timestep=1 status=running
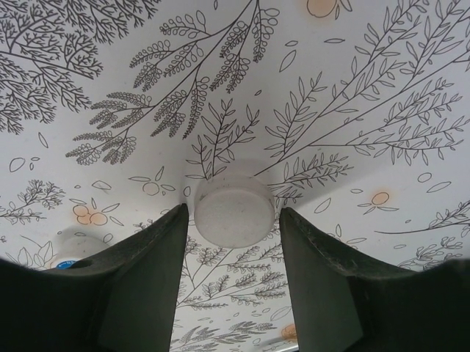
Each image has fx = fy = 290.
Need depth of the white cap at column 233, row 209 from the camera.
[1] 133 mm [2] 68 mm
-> 1
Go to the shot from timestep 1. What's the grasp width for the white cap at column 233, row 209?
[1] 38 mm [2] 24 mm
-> 1
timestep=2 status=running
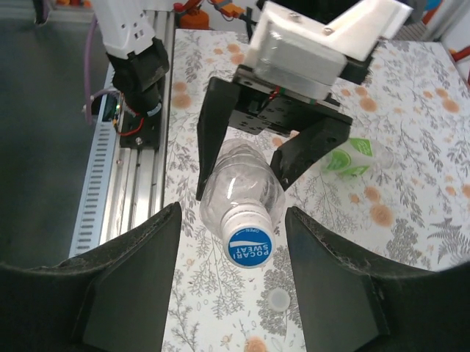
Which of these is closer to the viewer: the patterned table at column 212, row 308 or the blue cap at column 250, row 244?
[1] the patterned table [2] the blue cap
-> 2
